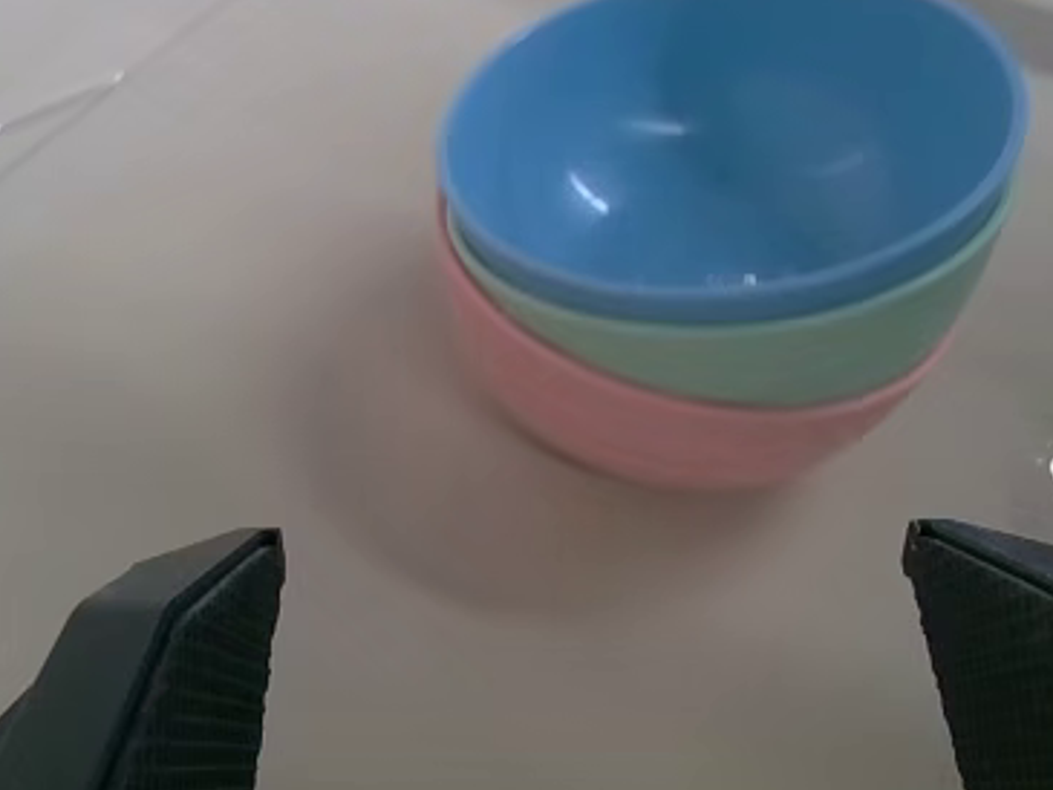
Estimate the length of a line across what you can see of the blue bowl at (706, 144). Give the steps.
Real span ≈ 12.8 cm
Opposite edges: (439, 144), (1022, 144)
Apparent span = 1022 - 439 = 583 px
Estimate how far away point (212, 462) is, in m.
0.29
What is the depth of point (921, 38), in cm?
27.7
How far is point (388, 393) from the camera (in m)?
0.31
